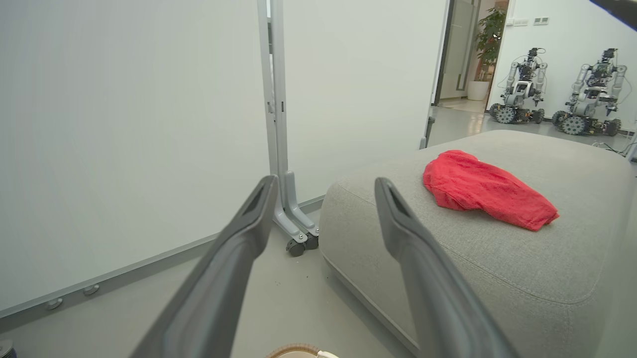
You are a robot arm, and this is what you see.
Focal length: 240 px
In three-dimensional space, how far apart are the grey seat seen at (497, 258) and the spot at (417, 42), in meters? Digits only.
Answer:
1.142
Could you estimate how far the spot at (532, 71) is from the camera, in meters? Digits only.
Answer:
2.845
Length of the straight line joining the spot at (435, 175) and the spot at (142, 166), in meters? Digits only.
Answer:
0.726
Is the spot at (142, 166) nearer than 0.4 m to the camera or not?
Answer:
no
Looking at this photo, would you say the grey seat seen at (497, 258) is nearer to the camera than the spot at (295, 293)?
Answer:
yes
